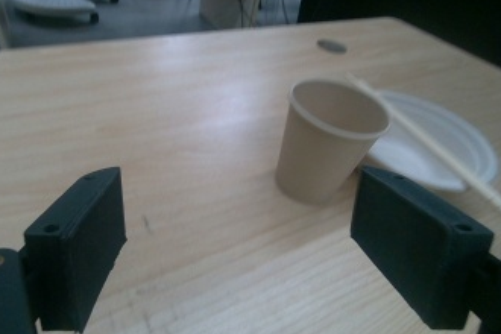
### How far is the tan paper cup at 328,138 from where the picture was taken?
21.5cm

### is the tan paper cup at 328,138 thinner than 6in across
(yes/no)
Yes

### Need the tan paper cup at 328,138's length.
9.8cm

